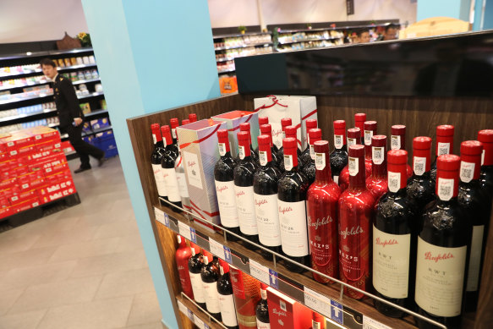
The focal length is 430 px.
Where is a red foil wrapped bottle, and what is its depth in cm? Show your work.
Pixel: (355, 226)
Edges: (355, 297), (357, 145)
Span in pixels = √((357 - 355)² + (297 - 145)²) = 152 px
Physical span ≈ 32.9 cm
Distance = focal length × physical span / span in pixels = 430 × 32.9 / 152 = 93.1 cm
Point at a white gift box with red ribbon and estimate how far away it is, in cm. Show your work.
Pixel: (201, 167)
Edges: (198, 121), (207, 228)
Span in pixels = √((207 - 198)² + (228 - 121)²) = 107 px
Physical span ≈ 32.1 cm
Distance = focal length × physical span / span in pixels = 430 × 32.1 / 107 = 129.0 cm
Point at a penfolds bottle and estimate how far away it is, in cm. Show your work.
Pixel: (474, 213)
Edges: (471, 140), (474, 309)
Span in pixels = √((474 - 471)² + (309 - 140)²) = 169 px
Physical span ≈ 33.3 cm
Distance = focal length × physical span / span in pixels = 430 × 33.3 / 169 = 84.7 cm
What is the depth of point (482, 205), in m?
0.83
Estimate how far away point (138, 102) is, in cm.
161.3
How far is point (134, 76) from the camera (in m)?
1.56
